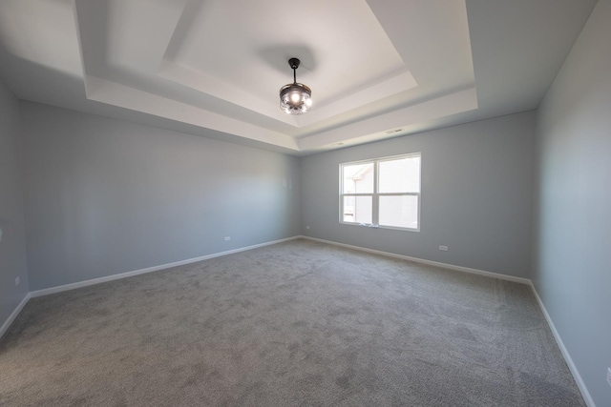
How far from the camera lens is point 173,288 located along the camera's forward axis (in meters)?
2.95

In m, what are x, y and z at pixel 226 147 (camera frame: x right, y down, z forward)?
(-1.74, -1.25, 4.56)

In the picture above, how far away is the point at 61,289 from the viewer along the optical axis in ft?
9.44

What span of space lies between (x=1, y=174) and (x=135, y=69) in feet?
5.80

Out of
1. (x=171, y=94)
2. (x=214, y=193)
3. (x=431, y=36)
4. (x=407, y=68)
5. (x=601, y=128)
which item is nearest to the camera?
(x=601, y=128)

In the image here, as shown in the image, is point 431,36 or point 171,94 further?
point 171,94

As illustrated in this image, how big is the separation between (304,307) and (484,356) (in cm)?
166

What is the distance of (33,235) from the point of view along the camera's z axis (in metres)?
2.73

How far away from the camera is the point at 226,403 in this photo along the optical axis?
1302 mm

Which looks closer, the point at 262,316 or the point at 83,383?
the point at 83,383

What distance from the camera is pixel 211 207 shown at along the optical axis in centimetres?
437

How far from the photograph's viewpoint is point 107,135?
3.20m

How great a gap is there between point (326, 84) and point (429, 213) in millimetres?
2922

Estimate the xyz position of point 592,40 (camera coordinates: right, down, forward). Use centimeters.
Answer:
(200, -114, 144)

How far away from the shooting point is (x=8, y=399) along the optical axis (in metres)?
1.33

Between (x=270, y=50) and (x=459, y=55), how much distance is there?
2.04 m

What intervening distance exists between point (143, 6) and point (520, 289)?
205 inches

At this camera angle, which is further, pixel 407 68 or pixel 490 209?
pixel 490 209

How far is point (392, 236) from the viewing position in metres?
4.37

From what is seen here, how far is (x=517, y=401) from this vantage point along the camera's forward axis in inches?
51.5

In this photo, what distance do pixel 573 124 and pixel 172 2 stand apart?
3.41 m

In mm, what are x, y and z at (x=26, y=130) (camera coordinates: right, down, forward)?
(-3624, -954, 2674)

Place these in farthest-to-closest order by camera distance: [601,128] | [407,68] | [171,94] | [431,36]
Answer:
[171,94]
[407,68]
[431,36]
[601,128]
